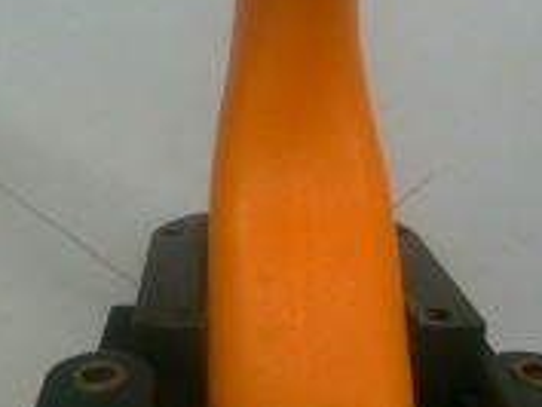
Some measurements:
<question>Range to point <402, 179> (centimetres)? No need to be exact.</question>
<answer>19 cm.</answer>
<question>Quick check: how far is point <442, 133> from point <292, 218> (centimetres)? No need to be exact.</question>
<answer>12 cm.</answer>
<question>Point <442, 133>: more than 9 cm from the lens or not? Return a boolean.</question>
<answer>True</answer>
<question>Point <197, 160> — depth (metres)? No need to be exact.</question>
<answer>0.19 m.</answer>
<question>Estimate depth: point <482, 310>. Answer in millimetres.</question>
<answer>169 mm.</answer>
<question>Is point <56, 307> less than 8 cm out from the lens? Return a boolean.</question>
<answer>False</answer>
